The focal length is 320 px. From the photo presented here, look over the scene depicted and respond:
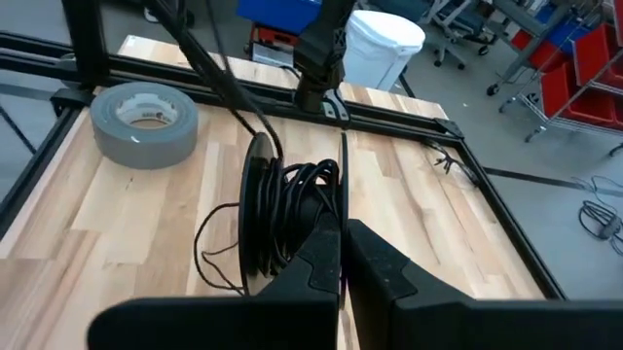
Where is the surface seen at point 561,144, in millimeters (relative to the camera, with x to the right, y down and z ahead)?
(2333, -302, 2927)

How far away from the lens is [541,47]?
2.87m

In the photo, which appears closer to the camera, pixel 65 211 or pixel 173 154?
pixel 65 211

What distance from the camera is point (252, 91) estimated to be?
23.57 inches

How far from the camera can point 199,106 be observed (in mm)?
550

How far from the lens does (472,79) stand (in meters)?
3.33

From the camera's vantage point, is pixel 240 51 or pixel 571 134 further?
pixel 571 134

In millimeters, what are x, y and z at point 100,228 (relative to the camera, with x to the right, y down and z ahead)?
(-243, 60, 357)

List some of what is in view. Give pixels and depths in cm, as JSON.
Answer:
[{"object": "small black disc", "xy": [259, 210], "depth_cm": 12.3}]

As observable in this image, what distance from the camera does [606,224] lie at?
2190mm

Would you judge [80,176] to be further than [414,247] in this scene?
No

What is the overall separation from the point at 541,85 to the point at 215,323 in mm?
3540

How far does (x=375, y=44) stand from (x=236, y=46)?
3.593ft

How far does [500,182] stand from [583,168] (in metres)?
1.21

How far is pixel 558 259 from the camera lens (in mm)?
1815

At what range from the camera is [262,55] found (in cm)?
203.0

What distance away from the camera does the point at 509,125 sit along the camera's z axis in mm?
2829

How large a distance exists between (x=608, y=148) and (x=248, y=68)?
13.310 ft
